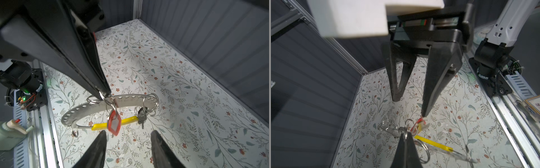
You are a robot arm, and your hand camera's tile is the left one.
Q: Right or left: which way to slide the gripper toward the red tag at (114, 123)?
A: left
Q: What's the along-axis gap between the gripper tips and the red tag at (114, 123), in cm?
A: 1.4 cm more.
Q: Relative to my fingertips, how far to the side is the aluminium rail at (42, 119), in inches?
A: For the aluminium rail at (42, 119): 13.4 in to the left.
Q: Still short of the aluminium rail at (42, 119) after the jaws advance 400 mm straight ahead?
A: nope
